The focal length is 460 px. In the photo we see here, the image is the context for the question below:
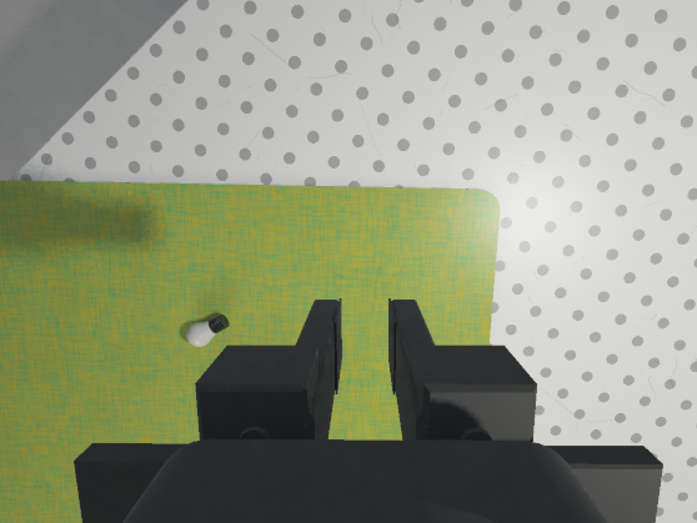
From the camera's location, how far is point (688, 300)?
362mm

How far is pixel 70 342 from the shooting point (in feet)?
1.28

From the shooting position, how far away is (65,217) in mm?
371

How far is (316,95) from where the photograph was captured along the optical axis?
348 millimetres

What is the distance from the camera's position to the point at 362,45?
34.0 centimetres

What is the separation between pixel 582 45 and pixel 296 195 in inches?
9.32

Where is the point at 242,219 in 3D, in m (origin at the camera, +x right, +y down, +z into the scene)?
(-0.084, -0.034, 0.365)

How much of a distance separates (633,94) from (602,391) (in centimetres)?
23.7

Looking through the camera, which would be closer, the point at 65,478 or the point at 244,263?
the point at 244,263

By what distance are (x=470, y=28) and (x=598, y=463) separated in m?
0.34

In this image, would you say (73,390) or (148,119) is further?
(73,390)

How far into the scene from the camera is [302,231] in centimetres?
36.4

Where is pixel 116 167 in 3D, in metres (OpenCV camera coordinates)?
(-0.182, -0.073, 0.364)

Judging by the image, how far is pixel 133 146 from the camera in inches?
14.21

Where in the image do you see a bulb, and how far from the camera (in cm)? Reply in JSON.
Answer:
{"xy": [206, 330], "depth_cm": 36.6}

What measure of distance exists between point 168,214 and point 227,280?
7.0 centimetres

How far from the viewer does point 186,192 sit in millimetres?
363

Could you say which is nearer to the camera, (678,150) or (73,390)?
(678,150)
